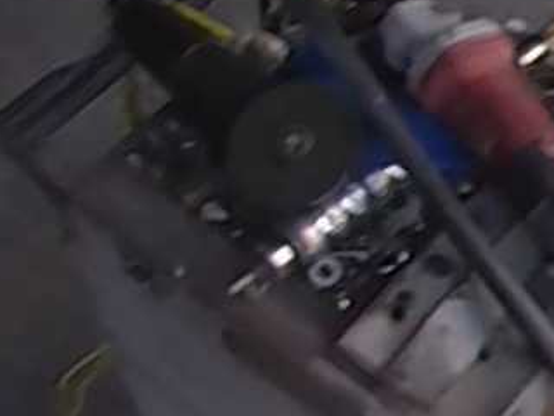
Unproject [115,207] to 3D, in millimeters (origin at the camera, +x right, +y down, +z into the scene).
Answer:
(-124, -1, 788)

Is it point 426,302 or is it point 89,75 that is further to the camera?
point 89,75

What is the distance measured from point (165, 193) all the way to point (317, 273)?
0.134 metres

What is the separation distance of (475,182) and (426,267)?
0.313ft

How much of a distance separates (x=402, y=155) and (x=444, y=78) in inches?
2.85

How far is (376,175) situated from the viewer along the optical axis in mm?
769

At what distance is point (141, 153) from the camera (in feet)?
2.664

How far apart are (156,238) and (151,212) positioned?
0.020 m

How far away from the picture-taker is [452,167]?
788mm

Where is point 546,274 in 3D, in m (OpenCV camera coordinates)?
(0.201, 0.050, 0.765)

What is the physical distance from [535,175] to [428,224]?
0.088 m

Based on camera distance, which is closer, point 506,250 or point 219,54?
point 506,250

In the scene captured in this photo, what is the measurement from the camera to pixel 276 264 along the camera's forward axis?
728 millimetres

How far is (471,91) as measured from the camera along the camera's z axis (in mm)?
762

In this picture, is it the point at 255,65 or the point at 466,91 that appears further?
the point at 255,65

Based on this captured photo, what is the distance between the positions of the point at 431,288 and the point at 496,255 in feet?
0.208

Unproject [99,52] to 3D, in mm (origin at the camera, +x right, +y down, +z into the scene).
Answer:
(-149, -130, 866)

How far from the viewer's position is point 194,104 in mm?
840

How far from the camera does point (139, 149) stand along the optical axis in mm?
816

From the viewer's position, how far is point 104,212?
78.8 centimetres

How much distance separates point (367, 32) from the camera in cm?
84.2
